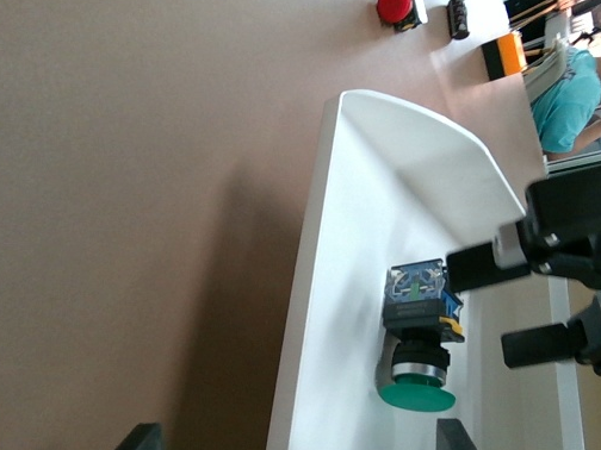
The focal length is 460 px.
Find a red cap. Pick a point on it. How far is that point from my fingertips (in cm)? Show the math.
Where the fingertips would meet: pixel (302, 430), depth: about 16.4 cm
Red cap: pixel (395, 0), depth: about 50.4 cm
Forward = object depth - fingertip depth = 50.4 - 16.4 = 34.0 cm
Right of the fingertips: about 8.0 cm
Down from the fingertips: about -34.4 cm
Total distance = sqrt(forward^2 + right^2 + down^2) = sqrt(34.0^2 + 8.0^2 + (-34.4)^2) = 49.0 cm
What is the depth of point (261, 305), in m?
0.295
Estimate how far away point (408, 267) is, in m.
0.272
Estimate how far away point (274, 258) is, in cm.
31.3
